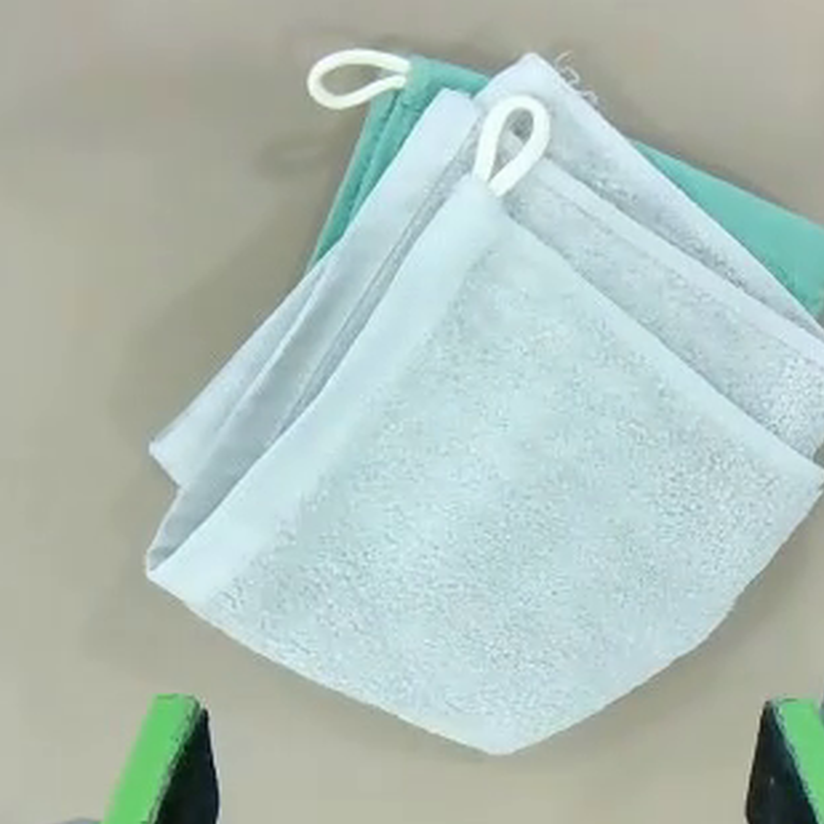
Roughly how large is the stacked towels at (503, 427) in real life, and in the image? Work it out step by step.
Real span ≈ 20.7 cm
Edges: (382, 708), (626, 143)
Span in the image = sqrt((626 - 382)^2 + (708 - 143)^2) = 615 px
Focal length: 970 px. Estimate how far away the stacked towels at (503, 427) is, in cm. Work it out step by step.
Depth = focal length * real span / span in the image = 970 * 20.7 / 615 = 32.6 cm
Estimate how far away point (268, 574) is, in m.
0.291
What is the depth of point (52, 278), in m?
0.347
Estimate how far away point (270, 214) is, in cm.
34.4
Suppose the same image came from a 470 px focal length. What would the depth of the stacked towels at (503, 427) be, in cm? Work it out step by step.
Depth = focal length * real span / span in the image = 470 * 20.7 / 615 = 15.8 cm
